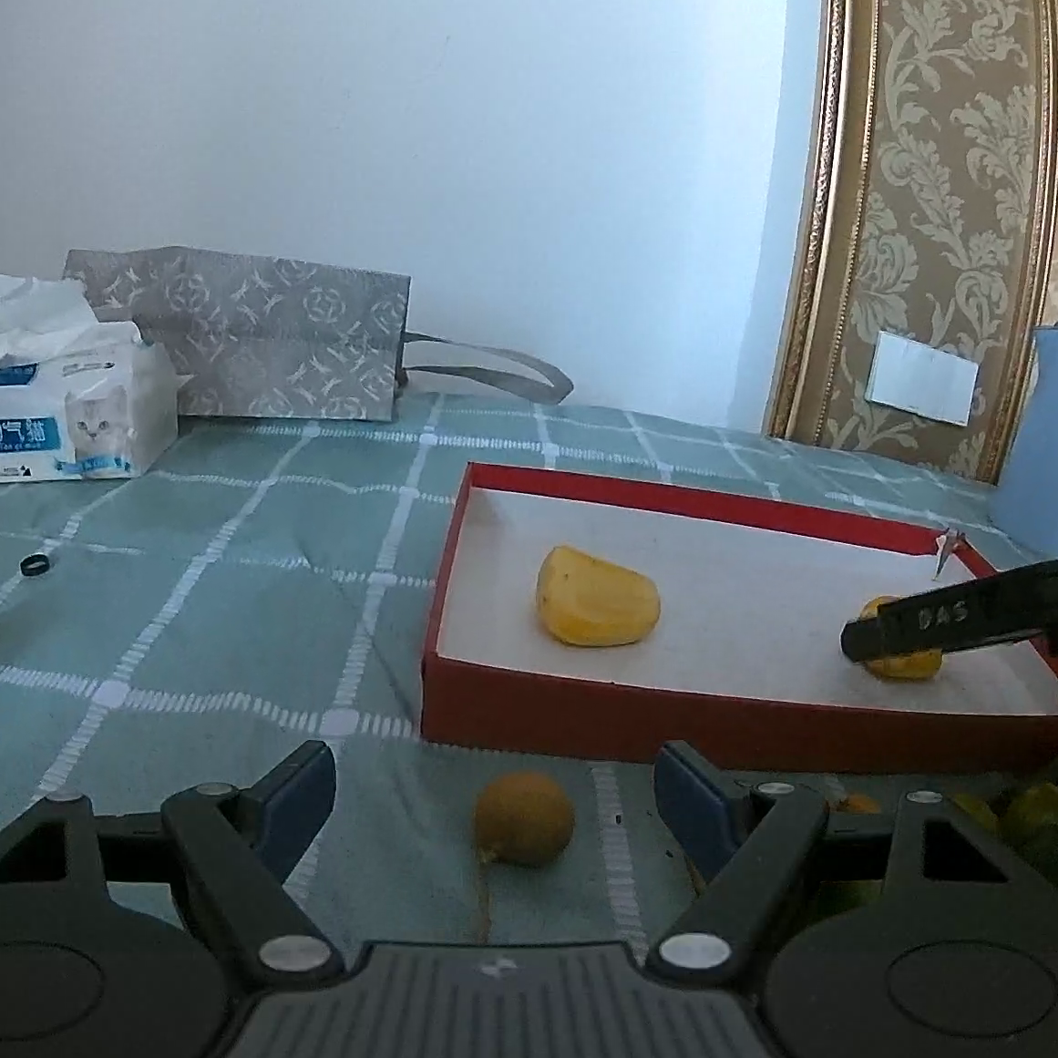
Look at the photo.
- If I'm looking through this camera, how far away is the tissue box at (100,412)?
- The tissue box at (100,412) sits about 35.8 centimeters away.
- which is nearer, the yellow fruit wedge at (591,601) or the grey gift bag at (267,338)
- The yellow fruit wedge, it seems.
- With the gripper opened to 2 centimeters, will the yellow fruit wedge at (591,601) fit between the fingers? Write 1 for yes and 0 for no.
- 0
